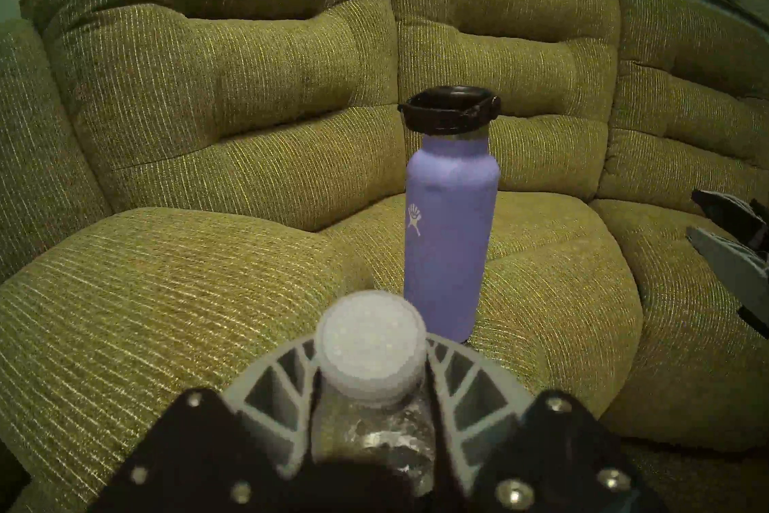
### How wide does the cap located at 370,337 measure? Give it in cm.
about 3.3 centimetres

